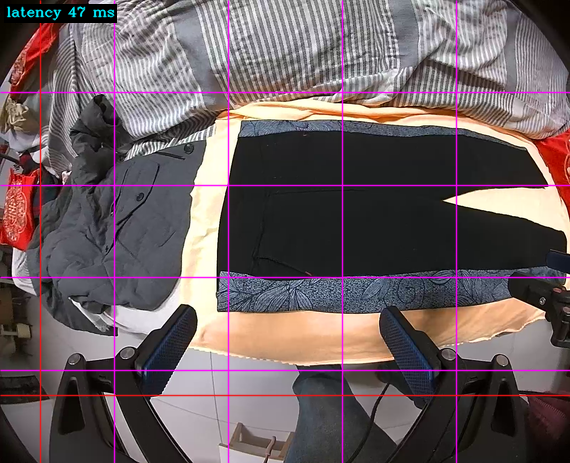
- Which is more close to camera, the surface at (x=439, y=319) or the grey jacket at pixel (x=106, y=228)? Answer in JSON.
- {"estimate": "surface at (x=439, y=319)"}
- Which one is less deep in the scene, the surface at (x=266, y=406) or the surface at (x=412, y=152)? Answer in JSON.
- {"estimate": "surface at (x=412, y=152)"}
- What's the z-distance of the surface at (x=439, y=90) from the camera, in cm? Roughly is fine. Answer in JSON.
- {"estimate_cm": 32}
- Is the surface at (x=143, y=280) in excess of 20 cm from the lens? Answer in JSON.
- {"estimate": true}
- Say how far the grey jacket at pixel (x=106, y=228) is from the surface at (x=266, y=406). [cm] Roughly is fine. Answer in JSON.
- {"estimate_cm": 93}
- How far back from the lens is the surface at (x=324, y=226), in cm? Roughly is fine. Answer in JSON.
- {"estimate_cm": 34}
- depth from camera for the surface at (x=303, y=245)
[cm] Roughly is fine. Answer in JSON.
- {"estimate_cm": 34}
